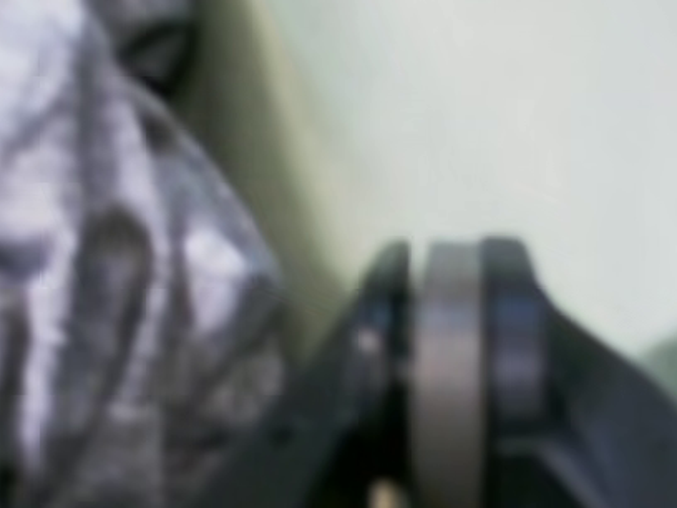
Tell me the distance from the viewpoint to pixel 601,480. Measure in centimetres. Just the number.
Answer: 7.2
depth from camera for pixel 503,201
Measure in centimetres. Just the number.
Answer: 17.0
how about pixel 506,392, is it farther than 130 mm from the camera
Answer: no
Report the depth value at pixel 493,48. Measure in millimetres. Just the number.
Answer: 185
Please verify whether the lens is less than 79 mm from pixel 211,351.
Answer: no
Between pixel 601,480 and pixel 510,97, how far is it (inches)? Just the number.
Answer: 4.6
